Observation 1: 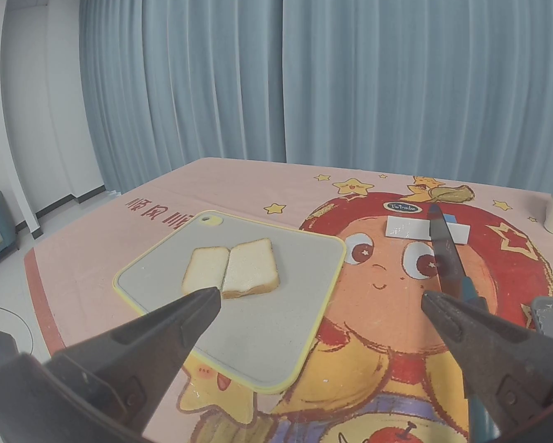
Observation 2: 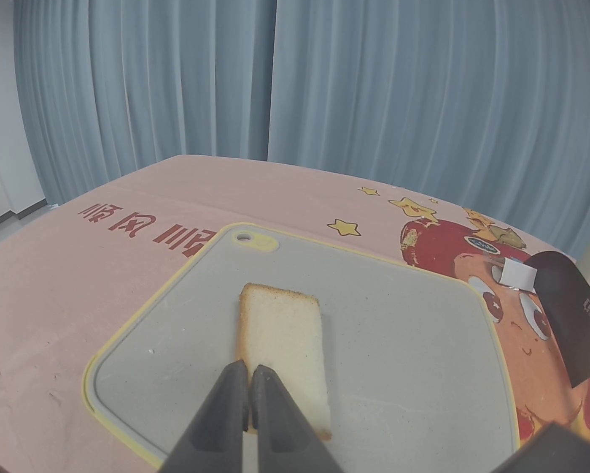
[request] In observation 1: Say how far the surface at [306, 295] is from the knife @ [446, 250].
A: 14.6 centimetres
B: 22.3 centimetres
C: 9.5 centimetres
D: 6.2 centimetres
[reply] A
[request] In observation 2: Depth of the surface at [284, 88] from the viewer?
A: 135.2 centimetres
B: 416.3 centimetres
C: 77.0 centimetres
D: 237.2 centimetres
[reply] C
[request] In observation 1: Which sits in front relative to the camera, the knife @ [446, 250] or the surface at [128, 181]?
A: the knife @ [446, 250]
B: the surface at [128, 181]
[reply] A
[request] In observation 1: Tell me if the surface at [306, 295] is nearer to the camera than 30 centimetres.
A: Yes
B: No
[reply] A
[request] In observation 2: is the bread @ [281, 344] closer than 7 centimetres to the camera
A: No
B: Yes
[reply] A
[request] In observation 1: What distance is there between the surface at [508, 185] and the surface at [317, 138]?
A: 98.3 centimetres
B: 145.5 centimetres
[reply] A
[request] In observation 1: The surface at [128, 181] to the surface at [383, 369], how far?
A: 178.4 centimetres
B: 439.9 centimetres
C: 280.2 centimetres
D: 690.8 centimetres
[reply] C
